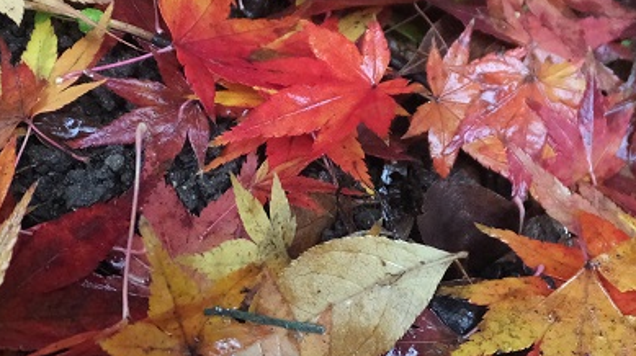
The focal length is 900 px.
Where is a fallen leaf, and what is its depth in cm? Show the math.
Position in the image: (363, 293)
Edge pixels: (291, 309), (458, 255)
Span in pixels = √((458 − 291)² + (309 − 255)²) = 176 px
True span ≈ 3.9 cm
Depth = focal length × true span / span in pixels = 900 × 3.9 / 176 = 19.9 cm
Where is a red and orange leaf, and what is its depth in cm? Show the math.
Position in the image: (329, 100)
Edge pixels: (228, 157), (388, 64)
Span in pixels = √((388 − 228)² + (157 − 64)²) = 185 px
True span ≈ 4.6 cm
Depth = focal length × true span / span in pixels = 900 × 4.6 / 185 = 22.4 cm
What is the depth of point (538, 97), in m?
0.250
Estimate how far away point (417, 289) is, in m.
0.205
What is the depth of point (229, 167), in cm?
22.9
